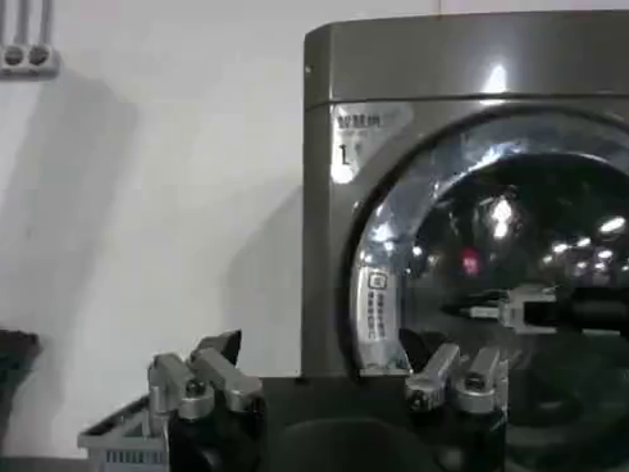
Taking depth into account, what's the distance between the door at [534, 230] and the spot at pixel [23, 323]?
1.52 m

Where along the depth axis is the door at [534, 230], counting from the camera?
0.66 m

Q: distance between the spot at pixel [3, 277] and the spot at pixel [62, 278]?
0.21 m

